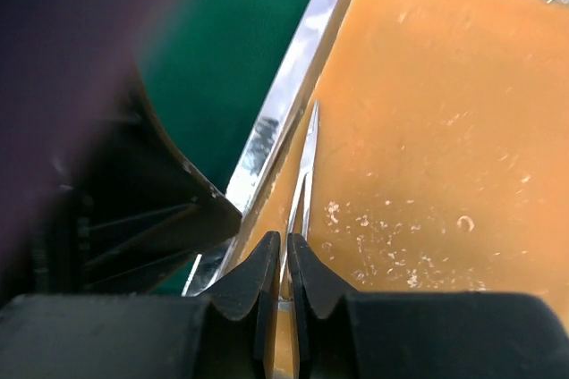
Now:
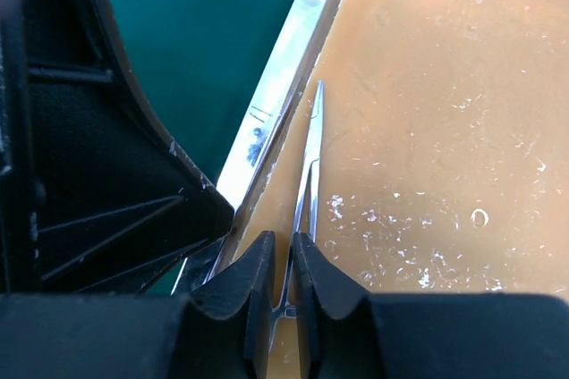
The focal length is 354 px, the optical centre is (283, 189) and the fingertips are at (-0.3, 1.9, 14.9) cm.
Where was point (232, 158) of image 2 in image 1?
[239, 170]
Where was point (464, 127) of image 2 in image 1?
[452, 141]
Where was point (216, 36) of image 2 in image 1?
[228, 62]
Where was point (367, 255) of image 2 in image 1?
[359, 256]
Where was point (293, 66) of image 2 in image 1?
[295, 89]
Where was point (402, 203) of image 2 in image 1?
[392, 210]
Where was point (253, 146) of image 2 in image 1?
[258, 158]
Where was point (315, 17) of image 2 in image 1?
[315, 45]
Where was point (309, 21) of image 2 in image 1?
[310, 49]
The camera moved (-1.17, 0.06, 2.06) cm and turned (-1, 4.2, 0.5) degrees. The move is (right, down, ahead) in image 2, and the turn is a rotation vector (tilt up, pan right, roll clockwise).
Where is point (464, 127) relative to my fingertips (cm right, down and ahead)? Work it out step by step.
Match in image 1: (452, 141)
Lens distortion: small
Corrected for the turn = (452, 141) rotated by (1, -4.2, -0.5) degrees = (421, 135)
Parallax in x = 421 - 464 = -43 px
Pixels from centre = 421 - 283 = 138 px
Depth = (focal length * move right - pixels from centre * move ahead) / parallax = (354 * (-1.17) - 138 * 2.06) / (-43) = (-414.18 - 284.28) / (-43) = -698.46 / (-43) = 16.2 cm
Right of the camera = (x - centre x) * depth / focal length = (464 - 283) * 16.2 / 354 = 8.3 cm
Down from the camera = (y - centre y) * depth / focal length = (127 - 189) * 16.2 / 354 = -2.8 cm
From the fingertips = (right, down, depth) - fingertips = (8.3, -2.8, 16.2) - (-0.3, 1.9, 14.9) = (8.6, -4.7, 1.3) cm
Would closing now pinch that exact spot? no
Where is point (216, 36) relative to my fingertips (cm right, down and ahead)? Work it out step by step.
Match in image 1: (228, 62)
Lens distortion: small
Corrected for the turn = (228, 62) rotated by (1, -4.2, -0.5) degrees = (199, 54)
Parallax in y = 54 - 36 = 18 px
Pixels from centre = 54 - 189 = -135 px
Depth = (focal length * move down - pixels from centre * move ahead) / parallax = (354 * 0.06 - (-135) * 2.06) / 18 = (21.24 - (-278.1)) / 18 = 299.34 / 18 = 16.6 cm
Right of the camera = (x - centre x) * depth / focal length = (216 - 283) * 16.6 / 354 = -3.1 cm
Down from the camera = (y - centre y) * depth / focal length = (36 - 189) * 16.6 / 354 = -7.2 cm
From the fingertips = (right, down, depth) - fingertips = (-3.1, -7.2, 16.6) - (-0.3, 1.9, 14.9) = (-2.8, -9.1, 1.7) cm
Would closing now pinch that exact spot? no
